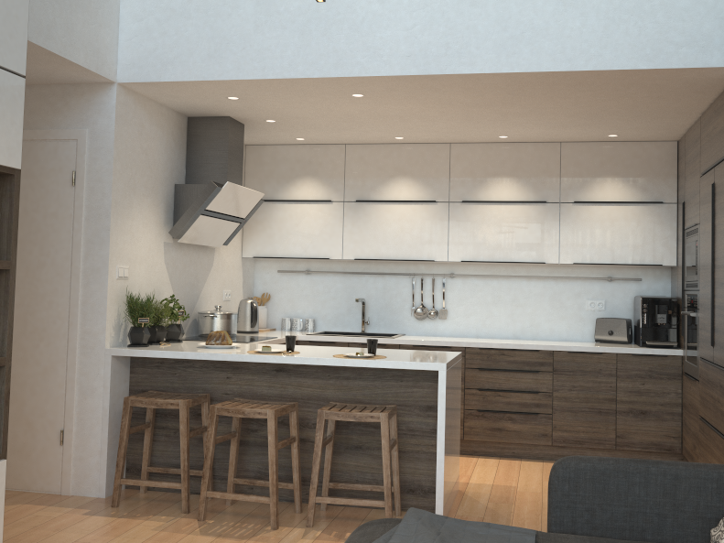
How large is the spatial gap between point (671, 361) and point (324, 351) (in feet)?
8.47

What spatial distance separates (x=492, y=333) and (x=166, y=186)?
2867 millimetres

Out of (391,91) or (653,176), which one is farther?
(653,176)

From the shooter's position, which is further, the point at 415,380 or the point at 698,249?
the point at 698,249

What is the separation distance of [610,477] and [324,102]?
308 centimetres

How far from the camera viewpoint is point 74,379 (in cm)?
477

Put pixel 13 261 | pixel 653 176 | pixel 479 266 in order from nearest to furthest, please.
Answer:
pixel 13 261, pixel 653 176, pixel 479 266

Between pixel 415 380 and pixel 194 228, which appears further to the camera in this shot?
pixel 194 228

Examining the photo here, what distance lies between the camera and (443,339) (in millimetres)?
6279

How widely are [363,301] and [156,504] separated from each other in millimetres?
2639

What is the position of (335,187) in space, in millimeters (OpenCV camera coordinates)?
(-216, -689, 6617)

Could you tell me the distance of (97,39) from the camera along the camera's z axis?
456 centimetres

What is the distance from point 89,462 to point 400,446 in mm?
1794

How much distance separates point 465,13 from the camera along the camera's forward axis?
4321mm

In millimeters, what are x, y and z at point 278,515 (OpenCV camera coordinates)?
(-424, 1247, 4209)

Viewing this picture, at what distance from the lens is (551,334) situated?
21.4 feet

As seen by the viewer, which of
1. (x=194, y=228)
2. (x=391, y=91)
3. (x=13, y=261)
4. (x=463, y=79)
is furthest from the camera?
(x=194, y=228)

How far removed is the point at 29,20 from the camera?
3967 millimetres

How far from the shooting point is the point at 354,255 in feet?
21.5

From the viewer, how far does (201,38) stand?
4658 mm

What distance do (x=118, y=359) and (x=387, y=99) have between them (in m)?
2.24

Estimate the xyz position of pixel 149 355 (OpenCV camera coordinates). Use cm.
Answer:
(-121, 48, 468)

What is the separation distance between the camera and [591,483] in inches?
113
